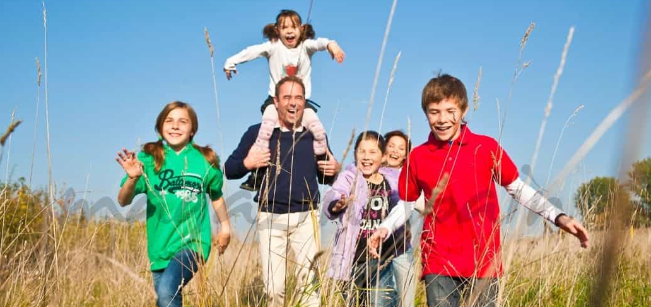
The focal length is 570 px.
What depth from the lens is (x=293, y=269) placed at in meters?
2.55

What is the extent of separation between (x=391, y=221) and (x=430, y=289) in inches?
17.2

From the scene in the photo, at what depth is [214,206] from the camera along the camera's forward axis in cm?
433

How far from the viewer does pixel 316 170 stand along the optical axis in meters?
4.90

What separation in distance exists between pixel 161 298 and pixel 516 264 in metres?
3.16

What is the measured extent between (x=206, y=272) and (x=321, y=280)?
0.45 m

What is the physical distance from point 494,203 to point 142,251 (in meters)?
2.73

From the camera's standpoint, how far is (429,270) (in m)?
3.21

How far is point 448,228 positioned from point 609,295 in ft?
10.2

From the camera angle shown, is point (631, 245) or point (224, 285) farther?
point (631, 245)

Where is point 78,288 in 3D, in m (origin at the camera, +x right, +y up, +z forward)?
(-2.11, -1.15, 4.83)

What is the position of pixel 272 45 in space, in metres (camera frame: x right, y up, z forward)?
(-0.57, 1.15, 6.03)

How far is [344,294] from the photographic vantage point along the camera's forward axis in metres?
3.92

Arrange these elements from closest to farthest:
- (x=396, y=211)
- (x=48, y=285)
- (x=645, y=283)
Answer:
(x=48, y=285) < (x=396, y=211) < (x=645, y=283)

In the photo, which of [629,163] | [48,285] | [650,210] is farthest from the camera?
[650,210]

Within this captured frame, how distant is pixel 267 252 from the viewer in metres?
4.35

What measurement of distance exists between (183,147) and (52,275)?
1672 millimetres

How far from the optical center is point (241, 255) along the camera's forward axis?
695 centimetres

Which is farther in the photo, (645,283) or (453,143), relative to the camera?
(645,283)

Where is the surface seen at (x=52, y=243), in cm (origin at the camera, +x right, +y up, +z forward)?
(-127, -42, 264)

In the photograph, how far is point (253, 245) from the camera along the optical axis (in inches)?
83.2

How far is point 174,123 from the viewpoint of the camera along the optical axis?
4437 mm

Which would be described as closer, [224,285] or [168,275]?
[224,285]
